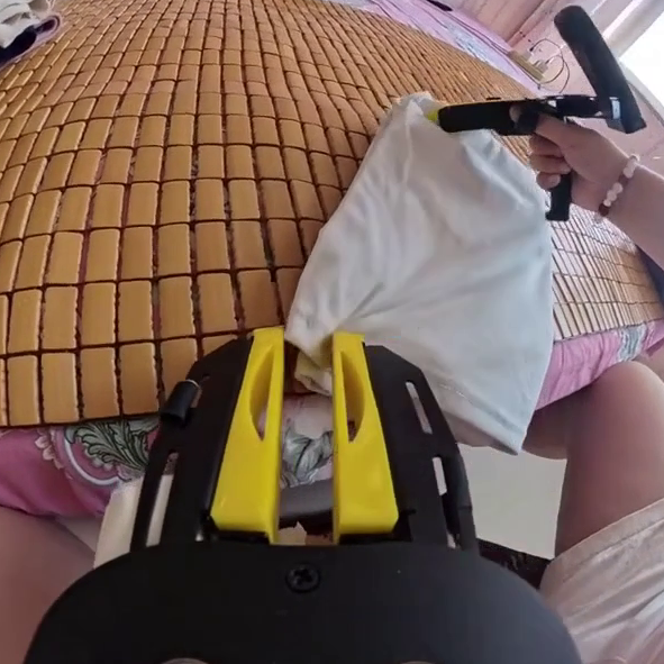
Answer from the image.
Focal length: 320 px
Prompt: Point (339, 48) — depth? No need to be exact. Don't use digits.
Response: thirteen inches

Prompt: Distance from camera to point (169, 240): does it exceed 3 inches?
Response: yep

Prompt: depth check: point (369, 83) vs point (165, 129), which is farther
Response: point (369, 83)

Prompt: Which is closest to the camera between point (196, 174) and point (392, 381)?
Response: point (392, 381)

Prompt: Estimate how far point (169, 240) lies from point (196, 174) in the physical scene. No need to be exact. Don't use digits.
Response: two inches

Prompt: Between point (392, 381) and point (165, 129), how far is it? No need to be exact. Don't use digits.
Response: nine inches

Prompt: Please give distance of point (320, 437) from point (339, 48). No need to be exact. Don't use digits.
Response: nineteen inches

